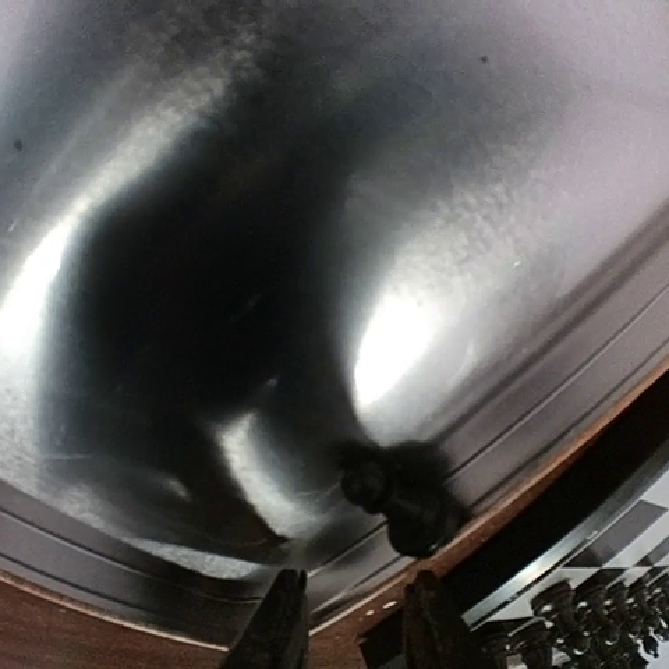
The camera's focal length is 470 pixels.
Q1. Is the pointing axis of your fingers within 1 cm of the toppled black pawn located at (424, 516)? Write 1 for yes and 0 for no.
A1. 0

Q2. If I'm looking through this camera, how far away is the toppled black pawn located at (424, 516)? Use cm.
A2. 8.7

